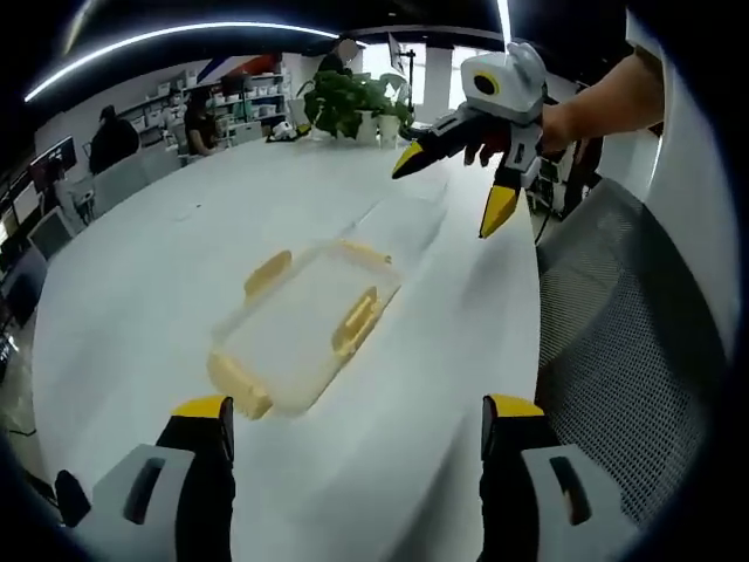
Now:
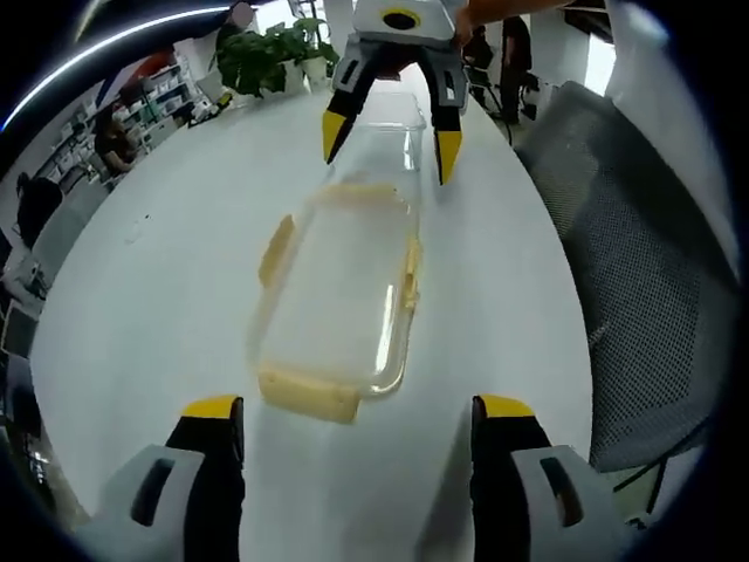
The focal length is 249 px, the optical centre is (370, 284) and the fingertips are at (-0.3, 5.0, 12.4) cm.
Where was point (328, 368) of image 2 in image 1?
[263, 375]
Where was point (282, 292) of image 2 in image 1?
[258, 307]
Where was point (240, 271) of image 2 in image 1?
[238, 279]
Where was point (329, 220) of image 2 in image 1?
[325, 267]
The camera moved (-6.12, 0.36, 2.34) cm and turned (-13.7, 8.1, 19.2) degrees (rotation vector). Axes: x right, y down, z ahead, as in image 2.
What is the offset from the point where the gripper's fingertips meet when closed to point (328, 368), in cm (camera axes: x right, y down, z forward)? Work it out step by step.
In image 1: (263, 375)
Lens distortion: too large to triangulate
Depth by eye ≈ 15.4 cm
Right of the camera ≈ -2.7 cm
Down from the camera ≈ 5.5 cm
From the fingertips = (right, down, depth) - fingertips = (-2.7, 5.5, 15.4) - (-0.3, 5.0, 12.4) = (-2.4, 0.5, 3.0) cm
Between the fingers? no
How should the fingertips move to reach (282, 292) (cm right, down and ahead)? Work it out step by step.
In image 1: (258, 307)
Lens distortion: small
Corrected for the turn = (258, 307) rotated by (13.7, -8.1, -19.2) degrees = (220, 292)
Shift in x = 220 - 282 = -62 px
Pixels from centre = 220 - 370 = -150 px
Depth = (focal length × move right - pixels from centre × move ahead) / shift = (249 × (-6.12) - (-150) × 2.34) / (-62) = (-1523.88 - (-351)) / (-62) = -1172.88 / (-62) = 18.9 cm
Right of the camera ≈ -6.9 cm
Down from the camera ≈ 0.6 cm
From the fingertips = (right, down, depth) - fingertips = (-6.9, 0.6, 18.9) - (-0.3, 5.0, 12.4) = (-6.6, -4.4, 6.5) cm
Between the fingers? no
